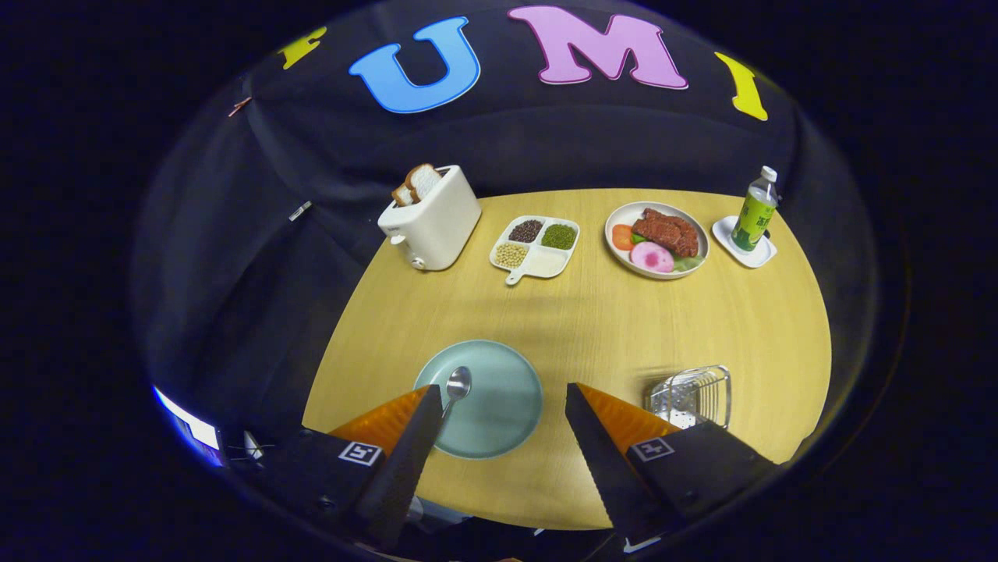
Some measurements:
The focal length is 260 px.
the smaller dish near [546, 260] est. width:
0.17 m
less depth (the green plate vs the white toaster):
the green plate
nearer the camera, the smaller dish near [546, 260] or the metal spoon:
the metal spoon
